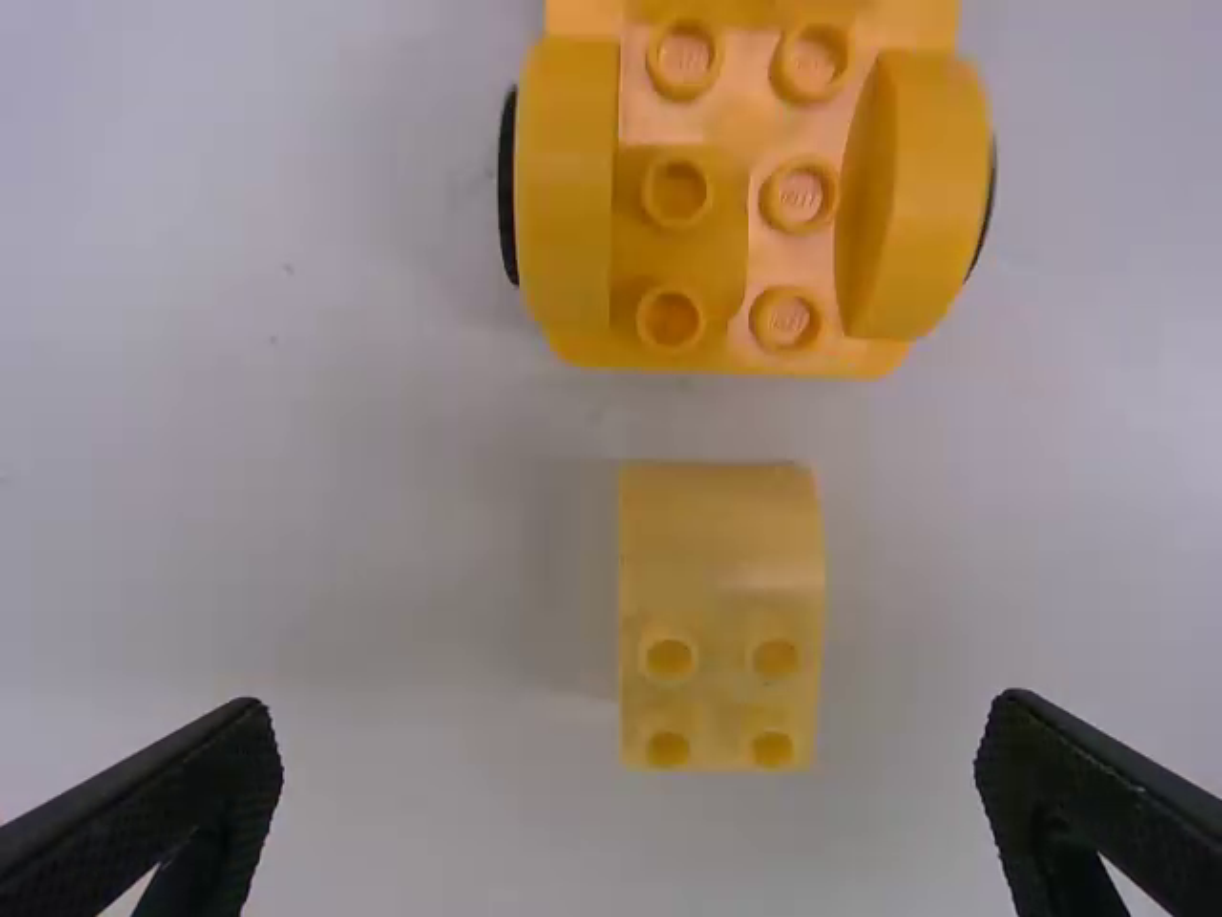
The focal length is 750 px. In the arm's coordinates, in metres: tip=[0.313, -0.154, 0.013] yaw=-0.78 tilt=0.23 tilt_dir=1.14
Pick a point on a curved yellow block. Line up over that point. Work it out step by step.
Curved yellow block: at (724, 612)
Going straight down, the gripper lands at: (640, 663)
Offset right in the picture ≈ 0.012 m
Offset up in the picture ≈ 0.008 m
Picture right, in the arm's axes = (cos(yaw), sin(yaw)) = (cos(-0.78), sin(-0.78)) = (0.711, -0.703)
Picture up, in the arm's axes = (-sin(yaw), cos(yaw)) = (0.703, 0.711)
Move = offset right × picture right + offset up × picture up = 0.012 × (0.711, -0.703) + 0.008 × (0.703, 0.711) = (0.014, -0.003) m
Goal = tip + move = (0.313, -0.154) + (0.014, -0.003) = (0.327, -0.157) m
Length of the move = √(0.014² + (-0.003)²) = 0.014 m
Already lined up (within 0.02 m)? 0.014 < 0.02, so yes
